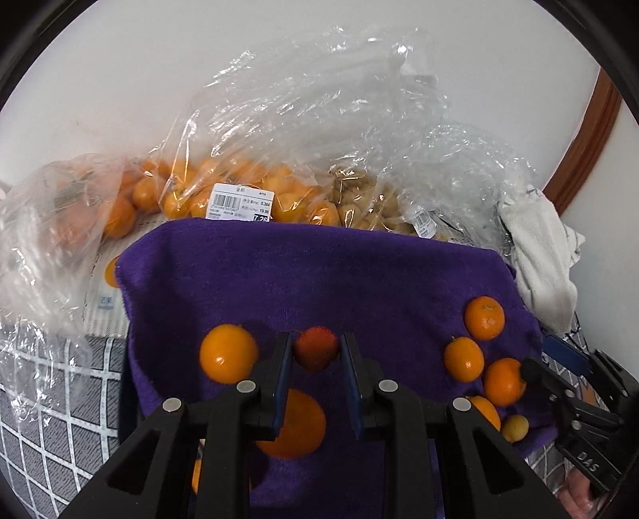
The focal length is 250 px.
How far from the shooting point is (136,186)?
0.605 ft

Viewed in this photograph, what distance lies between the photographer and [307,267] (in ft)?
0.605

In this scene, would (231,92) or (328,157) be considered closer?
(231,92)

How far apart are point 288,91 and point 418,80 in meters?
0.158

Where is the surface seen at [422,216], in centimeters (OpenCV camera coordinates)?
(10.6, -6.0, 22.1)

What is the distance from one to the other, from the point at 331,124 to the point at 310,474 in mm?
285

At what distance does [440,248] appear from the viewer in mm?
202

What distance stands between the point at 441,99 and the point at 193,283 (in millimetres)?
338

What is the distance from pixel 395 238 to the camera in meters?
0.191

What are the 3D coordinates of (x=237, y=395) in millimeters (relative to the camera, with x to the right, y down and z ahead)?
(-26, 39, 71)

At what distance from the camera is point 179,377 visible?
0.387ft

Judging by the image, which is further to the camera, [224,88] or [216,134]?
[216,134]

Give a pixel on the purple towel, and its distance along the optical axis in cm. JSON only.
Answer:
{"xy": [320, 280], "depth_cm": 18.7}

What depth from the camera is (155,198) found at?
0.190m

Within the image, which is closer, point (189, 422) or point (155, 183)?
point (189, 422)

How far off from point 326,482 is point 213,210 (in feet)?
0.715

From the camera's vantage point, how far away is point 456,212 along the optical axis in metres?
0.235

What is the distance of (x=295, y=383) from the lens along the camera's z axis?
0.465ft
